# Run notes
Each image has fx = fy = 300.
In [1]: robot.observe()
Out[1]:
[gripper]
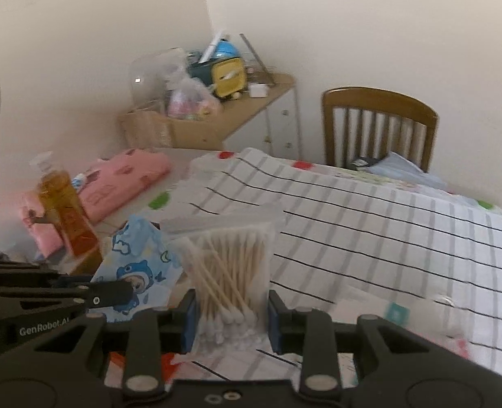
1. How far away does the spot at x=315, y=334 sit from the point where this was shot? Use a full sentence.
Along the camera's viewing axis, the spot at x=315, y=334 is 0.080 m out.
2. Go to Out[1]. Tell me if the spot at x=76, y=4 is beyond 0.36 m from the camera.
Yes
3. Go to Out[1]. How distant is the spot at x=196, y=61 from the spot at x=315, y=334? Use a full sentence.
The vector from the spot at x=315, y=334 to the spot at x=196, y=61 has a length of 1.153 m.
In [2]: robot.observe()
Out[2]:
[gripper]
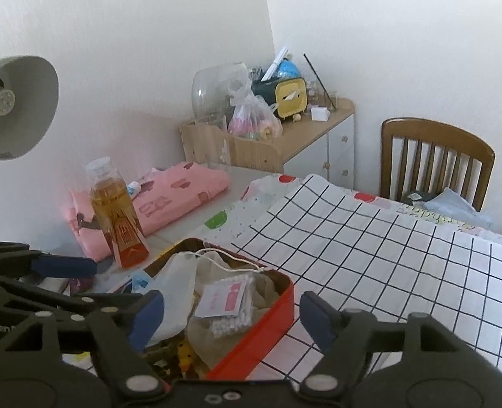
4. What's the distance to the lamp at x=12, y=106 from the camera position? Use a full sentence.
In this image, the depth of the lamp at x=12, y=106 is roughly 0.298 m.
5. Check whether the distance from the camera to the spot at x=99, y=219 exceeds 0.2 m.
Yes
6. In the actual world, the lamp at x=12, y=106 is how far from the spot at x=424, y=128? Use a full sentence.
The spot at x=424, y=128 lies at a distance from the lamp at x=12, y=106 of about 1.150 m.
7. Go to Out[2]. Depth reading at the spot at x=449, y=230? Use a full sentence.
The picture puts the spot at x=449, y=230 at a depth of 0.465 m.
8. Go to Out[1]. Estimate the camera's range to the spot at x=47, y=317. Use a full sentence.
From where the picture was taken, the spot at x=47, y=317 is about 0.126 m away.
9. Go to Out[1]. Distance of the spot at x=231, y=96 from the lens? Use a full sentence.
Looking through the camera, the spot at x=231, y=96 is about 1.056 m away.
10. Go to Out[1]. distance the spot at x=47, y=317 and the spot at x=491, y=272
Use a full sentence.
A string stretched from the spot at x=47, y=317 to the spot at x=491, y=272 would measure 0.514 m.
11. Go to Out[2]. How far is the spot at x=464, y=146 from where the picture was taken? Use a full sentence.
The estimated depth of the spot at x=464, y=146 from the camera is 0.833 m.
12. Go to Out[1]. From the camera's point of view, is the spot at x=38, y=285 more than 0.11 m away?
Yes
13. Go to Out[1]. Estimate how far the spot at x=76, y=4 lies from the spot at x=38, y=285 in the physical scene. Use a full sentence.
From the spot at x=38, y=285 to the spot at x=76, y=4 it is 0.835 m.
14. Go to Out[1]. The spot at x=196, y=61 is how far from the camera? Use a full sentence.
Along the camera's viewing axis, the spot at x=196, y=61 is 1.051 m out.
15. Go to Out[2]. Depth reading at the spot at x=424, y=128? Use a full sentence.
Seen from the camera, the spot at x=424, y=128 lies at a depth of 0.943 m.
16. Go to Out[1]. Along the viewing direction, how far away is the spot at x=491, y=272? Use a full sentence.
Along the camera's viewing axis, the spot at x=491, y=272 is 0.336 m out.
